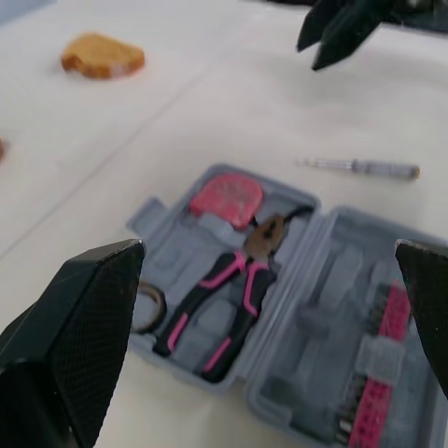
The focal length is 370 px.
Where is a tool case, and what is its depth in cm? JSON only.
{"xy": [310, 345], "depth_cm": 26.5}
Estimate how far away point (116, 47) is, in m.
0.532
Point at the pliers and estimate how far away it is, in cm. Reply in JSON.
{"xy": [257, 252], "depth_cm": 30.9}
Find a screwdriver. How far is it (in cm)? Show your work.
Pixel: (406, 172)
Endpoints: (298, 161), (419, 173)
Span in pixels = sqrt((419 - 298)**2 + (173 - 161)**2) = 122 px
Physical span ~ 13.0 cm
Distance from the camera = focal length * physical span / span in pixels = 370 * 13.0 / 122 = 39.4 cm
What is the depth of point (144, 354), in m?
0.256
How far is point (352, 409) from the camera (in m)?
0.238
